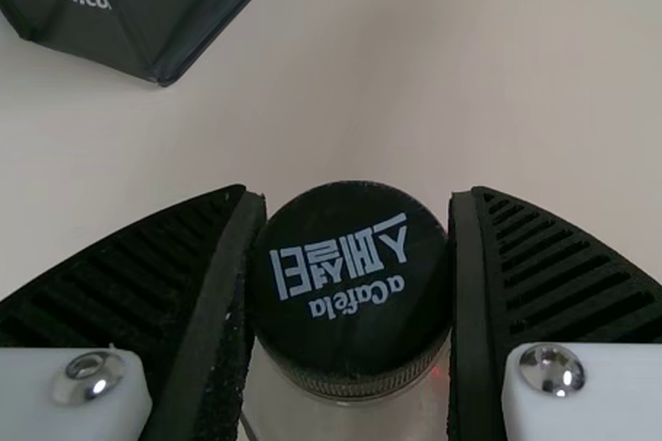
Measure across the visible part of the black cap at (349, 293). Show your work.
Physical span: about 4.0 cm
Edges: (349, 182), (349, 396)
Span in pixels = 396 - 182 = 214 px
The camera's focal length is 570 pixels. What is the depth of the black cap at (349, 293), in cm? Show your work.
Depth = focal length * physical span / span in pixels = 570 * 4.0 / 214 = 10.7 cm
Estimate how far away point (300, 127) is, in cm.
35.6
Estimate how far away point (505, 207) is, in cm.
11.5
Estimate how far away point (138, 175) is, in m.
0.336
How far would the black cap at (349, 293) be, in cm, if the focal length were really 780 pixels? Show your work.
Depth = focal length * physical span / span in pixels = 780 * 4.0 / 214 = 14.6 cm
